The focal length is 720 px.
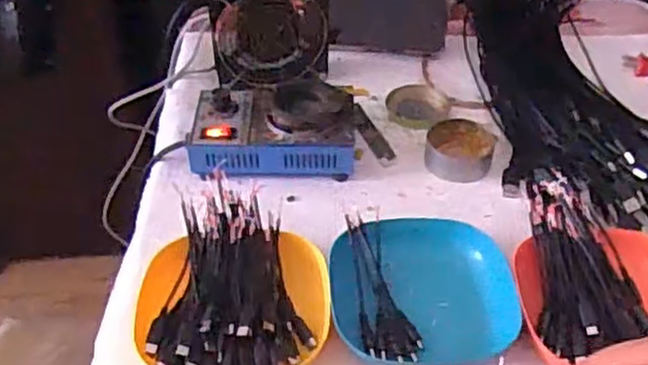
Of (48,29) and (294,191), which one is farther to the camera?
(48,29)

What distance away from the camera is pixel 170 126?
0.714m

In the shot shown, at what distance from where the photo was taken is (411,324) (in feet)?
1.741

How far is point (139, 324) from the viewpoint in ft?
1.653

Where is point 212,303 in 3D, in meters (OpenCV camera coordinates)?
(-0.081, 0.088, 0.516)

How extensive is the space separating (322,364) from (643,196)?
1.081ft

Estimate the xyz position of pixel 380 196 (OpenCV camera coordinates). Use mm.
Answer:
(51, 13, 644)

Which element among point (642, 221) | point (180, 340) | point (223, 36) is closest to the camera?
point (180, 340)

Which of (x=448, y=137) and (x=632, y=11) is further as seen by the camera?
(x=632, y=11)

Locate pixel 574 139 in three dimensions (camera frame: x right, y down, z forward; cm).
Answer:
(23.8, -4.1, 67.9)

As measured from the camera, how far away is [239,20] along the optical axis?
29.17 inches

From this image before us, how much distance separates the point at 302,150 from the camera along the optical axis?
0.646 meters

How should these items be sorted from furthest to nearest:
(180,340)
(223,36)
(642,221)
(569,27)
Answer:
1. (569,27)
2. (223,36)
3. (642,221)
4. (180,340)

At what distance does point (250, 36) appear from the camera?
74.5 cm

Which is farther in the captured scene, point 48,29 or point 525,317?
point 48,29

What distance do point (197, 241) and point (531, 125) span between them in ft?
1.155

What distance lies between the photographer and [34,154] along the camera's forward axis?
1.070m

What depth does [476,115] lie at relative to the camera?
0.730 metres

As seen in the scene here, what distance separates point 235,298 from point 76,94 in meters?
0.596

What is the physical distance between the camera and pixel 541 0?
88.1 cm

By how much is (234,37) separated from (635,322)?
46.7cm

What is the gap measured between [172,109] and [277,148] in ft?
0.513

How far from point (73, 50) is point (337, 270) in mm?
582
